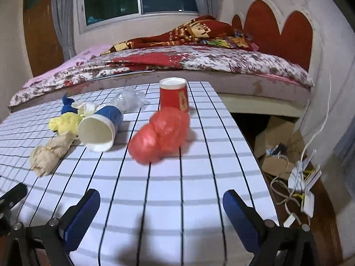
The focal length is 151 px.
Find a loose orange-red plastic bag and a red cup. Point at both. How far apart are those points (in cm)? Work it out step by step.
Loose orange-red plastic bag: pixel (160, 135), depth ≈ 21.4 cm
Red cup: pixel (173, 96), depth ≈ 26.9 cm
Difference across the image ≈ 8.2 cm
Depth difference = 26.9 − 21.4 = 5.5 cm
Straight-line distance = √(difference across the image² + depth difference²) = √(8.2² + 5.5²) = 9.9 cm
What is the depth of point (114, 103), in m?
0.344
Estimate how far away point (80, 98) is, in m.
0.507
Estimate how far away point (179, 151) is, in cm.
24.3
